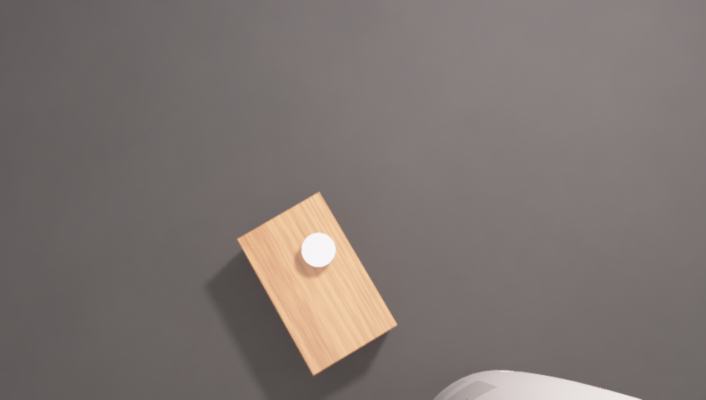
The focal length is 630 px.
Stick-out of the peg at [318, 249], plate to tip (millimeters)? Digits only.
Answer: 8
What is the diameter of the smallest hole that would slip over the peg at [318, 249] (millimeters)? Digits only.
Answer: 19
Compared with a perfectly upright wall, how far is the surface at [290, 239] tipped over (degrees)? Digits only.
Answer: 90
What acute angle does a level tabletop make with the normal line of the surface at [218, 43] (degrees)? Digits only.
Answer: 90
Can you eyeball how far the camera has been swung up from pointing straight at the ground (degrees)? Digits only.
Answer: 9
